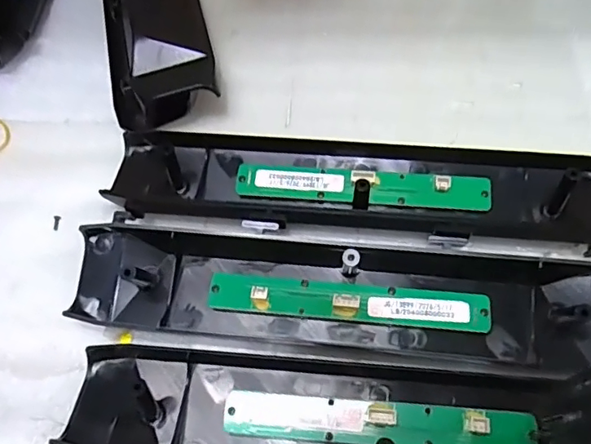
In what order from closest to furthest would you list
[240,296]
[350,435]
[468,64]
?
[350,435] → [240,296] → [468,64]

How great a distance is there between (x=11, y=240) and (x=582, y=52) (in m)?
0.358

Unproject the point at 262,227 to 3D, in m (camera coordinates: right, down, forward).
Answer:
(-0.017, 0.003, 0.266)

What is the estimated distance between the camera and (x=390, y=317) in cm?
26.1

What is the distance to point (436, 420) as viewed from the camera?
0.236 m

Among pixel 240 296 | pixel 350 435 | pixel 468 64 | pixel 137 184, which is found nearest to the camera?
pixel 350 435

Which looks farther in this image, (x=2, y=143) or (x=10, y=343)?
(x=2, y=143)

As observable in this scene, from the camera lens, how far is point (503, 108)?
320mm

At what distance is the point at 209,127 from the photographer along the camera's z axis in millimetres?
319

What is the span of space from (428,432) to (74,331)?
7.05 inches

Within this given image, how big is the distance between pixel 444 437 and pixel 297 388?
0.069 m

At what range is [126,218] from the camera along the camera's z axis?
27.9 centimetres

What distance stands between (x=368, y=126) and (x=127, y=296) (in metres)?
0.168

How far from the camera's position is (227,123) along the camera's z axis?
12.76 inches

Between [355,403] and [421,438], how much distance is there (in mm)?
32

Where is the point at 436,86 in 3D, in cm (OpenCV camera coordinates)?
(8.9, -8.5, 33.3)

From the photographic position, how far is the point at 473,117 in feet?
1.049

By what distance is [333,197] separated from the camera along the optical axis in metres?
0.293

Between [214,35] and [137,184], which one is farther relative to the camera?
[214,35]

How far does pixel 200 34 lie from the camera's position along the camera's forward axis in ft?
1.037

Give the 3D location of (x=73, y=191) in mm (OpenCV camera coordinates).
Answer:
(-128, -18, 312)

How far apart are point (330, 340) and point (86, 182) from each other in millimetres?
170

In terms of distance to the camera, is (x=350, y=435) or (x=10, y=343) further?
(x=10, y=343)
